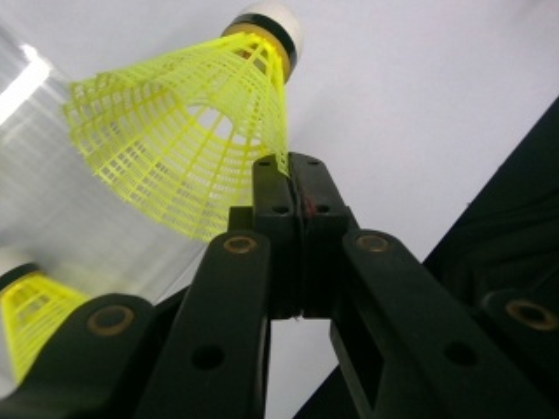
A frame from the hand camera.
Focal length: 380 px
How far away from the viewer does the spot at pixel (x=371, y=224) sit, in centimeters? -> 26.2cm.
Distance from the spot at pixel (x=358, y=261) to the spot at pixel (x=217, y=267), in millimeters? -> I get 27mm.
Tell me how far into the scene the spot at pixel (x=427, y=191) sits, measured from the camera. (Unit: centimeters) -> Roughly 27.1cm from the viewpoint.
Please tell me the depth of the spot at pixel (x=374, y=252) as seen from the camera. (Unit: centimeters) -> Roughly 7.8cm.
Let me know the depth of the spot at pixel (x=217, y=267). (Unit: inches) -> It's roughly 2.8in from the lens.
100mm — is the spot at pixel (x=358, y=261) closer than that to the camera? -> yes
